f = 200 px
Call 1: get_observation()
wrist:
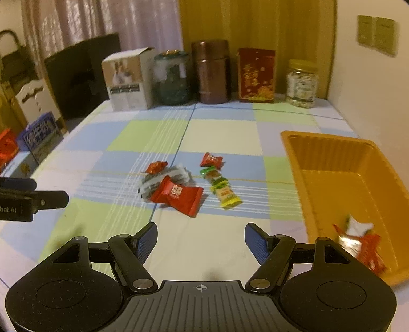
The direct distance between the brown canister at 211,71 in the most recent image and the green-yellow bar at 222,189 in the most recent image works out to 37 centimeters.
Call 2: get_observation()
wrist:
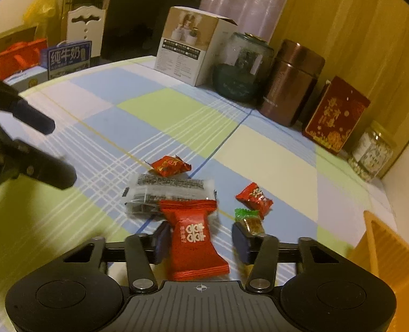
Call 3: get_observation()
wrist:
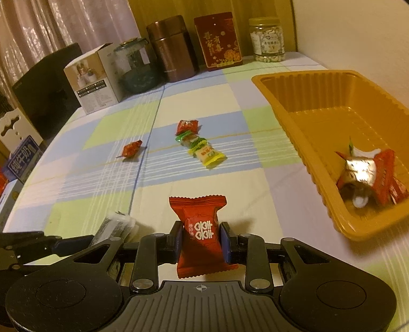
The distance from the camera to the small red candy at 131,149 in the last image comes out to 31 centimeters.
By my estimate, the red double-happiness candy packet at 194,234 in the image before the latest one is 13 centimeters from the camera.
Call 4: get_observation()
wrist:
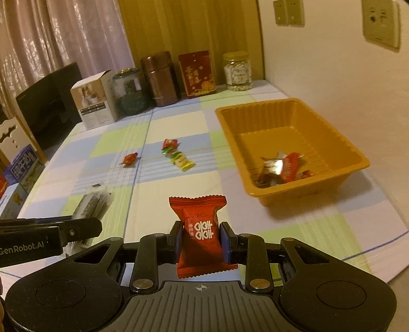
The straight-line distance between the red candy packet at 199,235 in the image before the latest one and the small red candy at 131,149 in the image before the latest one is 23 centimeters.
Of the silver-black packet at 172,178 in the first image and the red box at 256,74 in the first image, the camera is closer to the silver-black packet.
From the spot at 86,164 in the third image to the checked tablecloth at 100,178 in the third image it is 8 centimeters.
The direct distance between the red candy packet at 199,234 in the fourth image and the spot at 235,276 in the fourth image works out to 11 centimeters.
